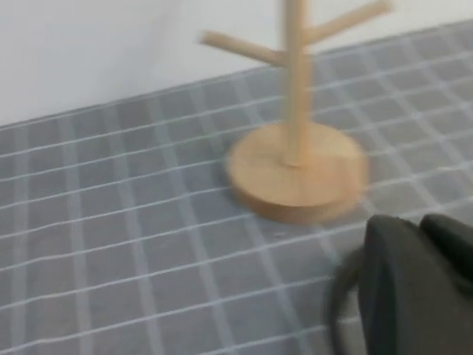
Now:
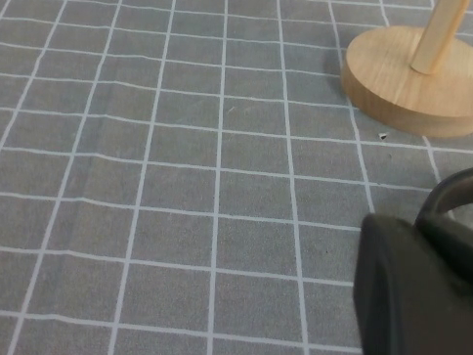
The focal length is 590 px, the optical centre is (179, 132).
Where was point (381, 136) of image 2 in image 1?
[280, 236]
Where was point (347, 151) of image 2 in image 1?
[256, 259]
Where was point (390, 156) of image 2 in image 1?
[291, 253]
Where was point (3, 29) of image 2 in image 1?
out of view
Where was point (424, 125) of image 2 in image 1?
[311, 214]
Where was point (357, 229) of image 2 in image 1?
[283, 337]
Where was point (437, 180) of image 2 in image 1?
[337, 262]
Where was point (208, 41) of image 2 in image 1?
[111, 187]
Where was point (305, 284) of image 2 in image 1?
out of view
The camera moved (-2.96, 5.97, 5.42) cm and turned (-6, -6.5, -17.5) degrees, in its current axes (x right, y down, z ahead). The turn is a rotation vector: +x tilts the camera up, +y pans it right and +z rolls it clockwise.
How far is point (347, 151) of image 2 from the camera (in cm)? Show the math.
Match in image 1: (256, 259)
Lens distortion: small
With the camera's turn undone = (256, 259) rotated by (6, 6.5, 17.5) degrees = (289, 225)
Shift in y = 225 − 151 = 74 px
Pixels from centre = 225 − 132 = 93 px
Depth = (focal length × move down − pixels from centre × move ahead) ÷ shift = (590 × 5.97 − 93 × 5.42) ÷ 74 = (3522.3 − 504.06) ÷ 74 = 3018.24 ÷ 74 = 40.8 cm
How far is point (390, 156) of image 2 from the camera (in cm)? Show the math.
Match in image 1: (291, 253)
Lens distortion: small
With the camera's turn undone = (291, 253) rotated by (6, 6.5, 17.5) degrees = (325, 231)
Shift in y = 231 − 156 = 75 px
Pixels from centre = 231 − 132 = 99 px
Depth = (focal length × move down − pixels from centre × move ahead) ÷ shift = (590 × 5.97 − 99 × 5.42) ÷ 75 = (3522.3 − 536.58) ÷ 75 = 2985.72 ÷ 75 = 39.8 cm
